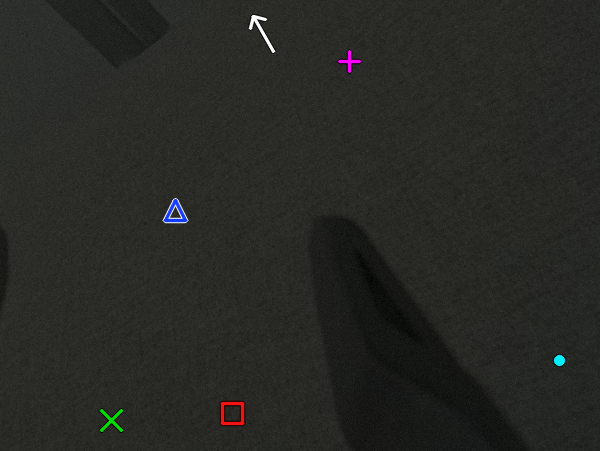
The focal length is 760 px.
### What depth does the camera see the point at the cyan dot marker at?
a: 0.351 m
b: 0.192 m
b: 0.192 m

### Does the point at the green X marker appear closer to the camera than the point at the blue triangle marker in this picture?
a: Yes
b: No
a: Yes

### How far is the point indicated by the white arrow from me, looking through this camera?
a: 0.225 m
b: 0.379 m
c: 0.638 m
b: 0.379 m

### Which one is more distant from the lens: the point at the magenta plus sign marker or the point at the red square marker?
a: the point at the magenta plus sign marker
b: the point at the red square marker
a: the point at the magenta plus sign marker

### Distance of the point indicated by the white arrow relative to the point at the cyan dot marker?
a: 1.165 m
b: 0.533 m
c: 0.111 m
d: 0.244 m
d: 0.244 m

